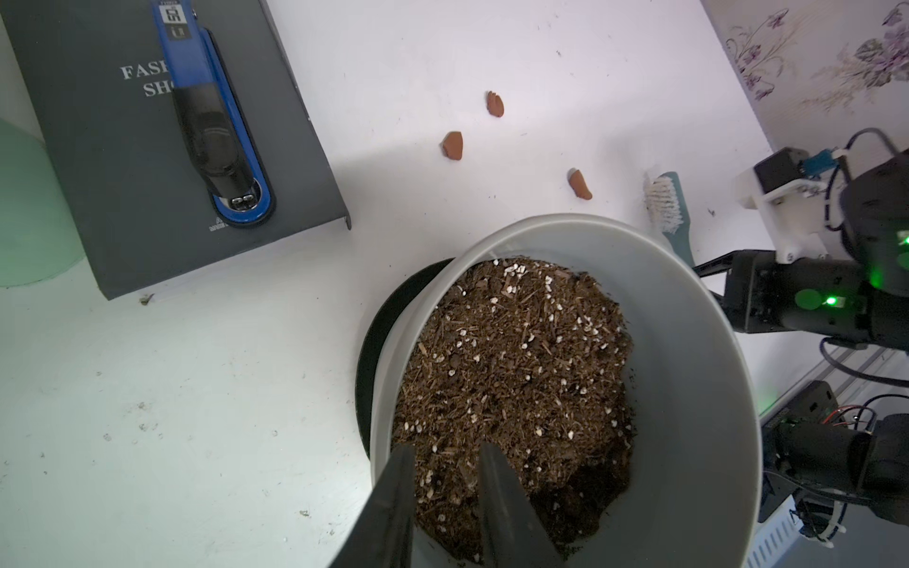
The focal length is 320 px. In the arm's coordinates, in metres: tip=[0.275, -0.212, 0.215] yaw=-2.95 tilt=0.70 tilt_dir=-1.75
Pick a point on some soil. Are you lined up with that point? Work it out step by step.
Soil: pixel (512, 375)
Where the gripper would land, going straight down: (383, 380)
Error right in the image ~ 0.069 m
Error up in the image ~ 0.013 m
Image right, in the arm's axes = (cos(yaw), sin(yaw)) = (cos(-2.95), sin(-2.95)) = (-0.982, -0.190)
Image up, in the arm's axes = (-sin(yaw), cos(yaw)) = (0.190, -0.982)
Move = error right * image right + error up * image up = 0.069 * (-0.982, -0.190) + 0.013 * (0.190, -0.982) = (-0.065, -0.026) m
Target = tip + move = (0.275, -0.212) + (-0.065, -0.026) = (0.210, -0.238) m
Distance to move = sqrt((-0.065)**2 + (-0.026)**2) = 0.070 m
Lined up (within 0.02 m)? 0.070 >= 0.02, so no
